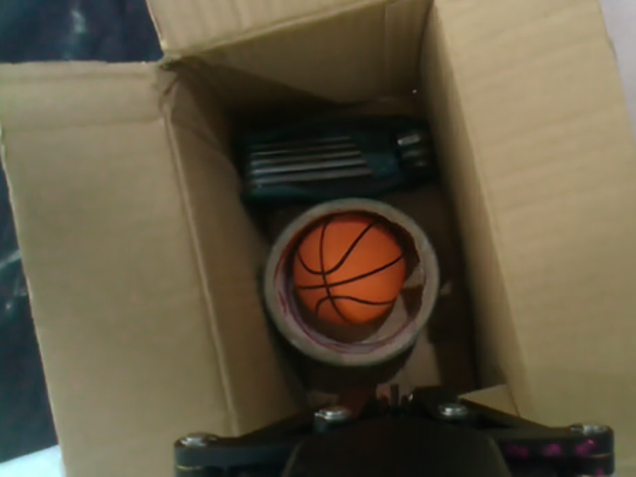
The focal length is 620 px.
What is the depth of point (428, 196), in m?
0.367
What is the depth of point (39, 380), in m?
0.361
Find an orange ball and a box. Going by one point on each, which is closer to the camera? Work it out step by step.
Orange ball: at (348, 269), depth ≈ 31.4 cm
Box: at (144, 248), depth ≈ 21.9 cm
Depths: 21.9 < 31.4
Closer to the camera: box
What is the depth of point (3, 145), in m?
0.205
